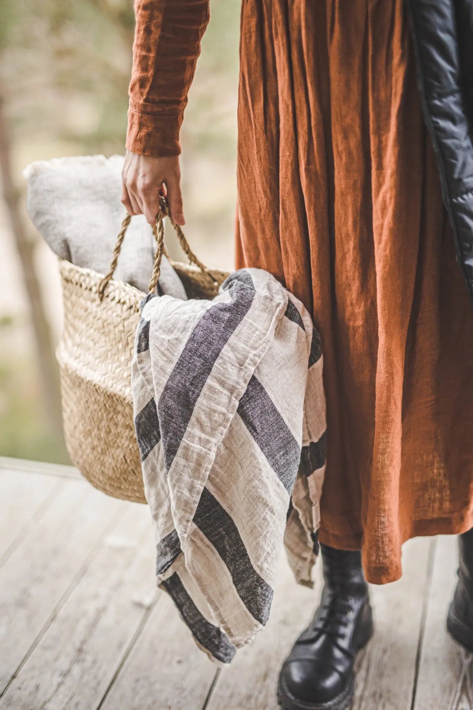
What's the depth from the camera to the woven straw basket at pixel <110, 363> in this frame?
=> 1100 millimeters.
